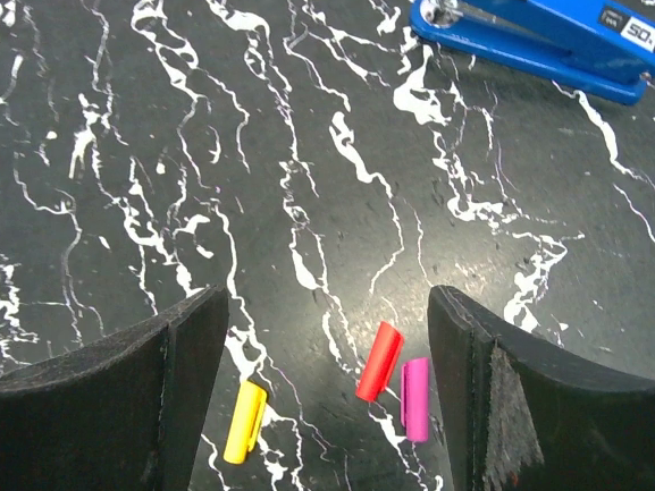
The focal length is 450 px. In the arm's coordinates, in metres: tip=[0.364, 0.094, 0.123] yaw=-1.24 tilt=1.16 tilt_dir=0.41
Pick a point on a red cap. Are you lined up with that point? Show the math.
Red cap: at (380, 362)
Going straight down, the gripper lands at: (365, 324)
Gap right in the picture ≈ 0.010 m
Gap up in the picture ≈ -0.021 m
Picture right, in the arm's axes = (cos(yaw), sin(yaw)) = (cos(-1.24), sin(-1.24)) = (0.325, -0.946)
Picture up, in the arm's axes = (-sin(yaw), cos(yaw)) = (0.946, 0.325)
Move = gap right · picture right + gap up · picture up = 0.010 · (0.325, -0.946) + (-0.021) · (0.946, 0.325) = (-0.017, -0.016) m
Target = tip + move = (0.364, 0.094) + (-0.017, -0.016) = (0.347, 0.078) m
Distance to move = √((-0.017)² + (-0.016)²) = 0.023 m
Lined up (within 0.02 m)? 0.023 ≥ 0.02, so no
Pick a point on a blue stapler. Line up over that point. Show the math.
Blue stapler: at (543, 18)
Going straight down, the gripper lands at: (365, 324)
Gap right in the picture ≈ 0.105 m
Gap up in the picture ≈ 0.161 m
Picture right, in the arm's axes = (cos(yaw), sin(yaw)) = (cos(-1.24), sin(-1.24)) = (0.325, -0.946)
Picture up, in the arm's axes = (-sin(yaw), cos(yaw)) = (0.946, 0.325)
Move = gap right · picture right + gap up · picture up = 0.105 · (0.325, -0.946) + 0.161 · (0.946, 0.325) = (0.186, -0.047) m
Target = tip + move = (0.364, 0.094) + (0.186, -0.047) = (0.550, 0.047) m
Distance to move = √(0.186² + (-0.047)²) = 0.192 m
Lined up before moving (within 0.02 m)? 0.192 ≥ 0.02, so no
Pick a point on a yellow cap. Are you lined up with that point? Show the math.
Yellow cap: at (244, 421)
Going straight down, the gripper lands at: (365, 324)
Gap right in the picture ≈ -0.064 m
Gap up in the picture ≈ -0.052 m
Picture right, in the arm's axes = (cos(yaw), sin(yaw)) = (cos(-1.24), sin(-1.24)) = (0.325, -0.946)
Picture up, in the arm's axes = (-sin(yaw), cos(yaw)) = (0.946, 0.325)
Move = gap right · picture right + gap up · picture up = -0.064 · (0.325, -0.946) + (-0.052) · (0.946, 0.325) = (-0.070, 0.044) m
Target = tip + move = (0.364, 0.094) + (-0.070, 0.044) = (0.294, 0.138) m
Distance to move = √((-0.070)² + 0.044²) = 0.083 m
Lined up (within 0.02 m)? 0.083 ≥ 0.02, so no
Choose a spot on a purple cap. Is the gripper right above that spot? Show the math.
Purple cap: at (413, 398)
Going straight down, the gripper lands at: (365, 324)
Gap right in the picture ≈ 0.026 m
Gap up in the picture ≈ -0.039 m
Picture right, in the arm's axes = (cos(yaw), sin(yaw)) = (cos(-1.24), sin(-1.24)) = (0.325, -0.946)
Picture up, in the arm's axes = (-sin(yaw), cos(yaw)) = (0.946, 0.325)
Move = gap right · picture right + gap up · picture up = 0.026 · (0.325, -0.946) + (-0.039) · (0.946, 0.325) = (-0.028, -0.037) m
Target = tip + move = (0.364, 0.094) + (-0.028, -0.037) = (0.336, 0.057) m
Distance to move = √((-0.028)² + (-0.037)²) = 0.046 m
Lined up (within 0.02 m)? 0.046 ≥ 0.02, so no
